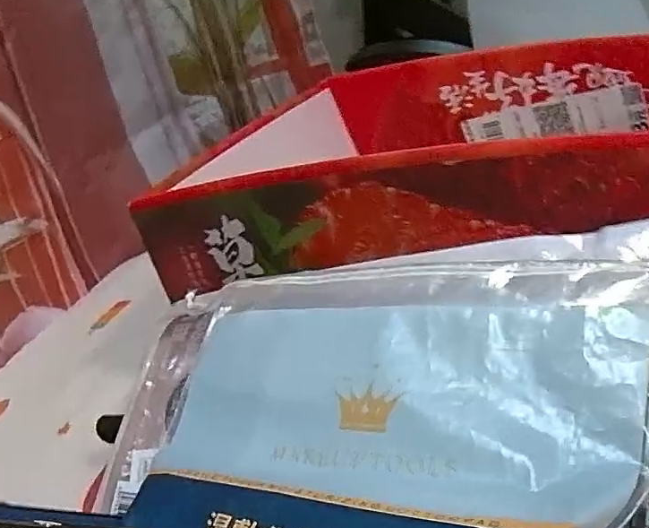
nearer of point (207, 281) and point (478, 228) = point (478, 228)
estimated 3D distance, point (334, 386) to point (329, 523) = 1.8 inches
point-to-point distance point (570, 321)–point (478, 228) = 3.6 inches
